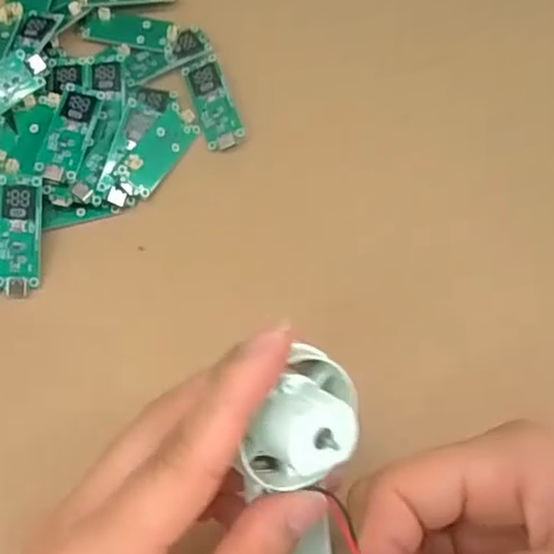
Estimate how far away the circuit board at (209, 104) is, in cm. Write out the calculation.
Opposite edges: (194, 63), (228, 149)
Physical size ~ 4.5 cm
Apparent size = sqrt((228 - 194)**2 + (149 - 63)**2) = 92 px
Focal length ~ 680 px
Depth = focal length * physical size / apparent size = 680 * 4.5 / 92 = 33.3 cm
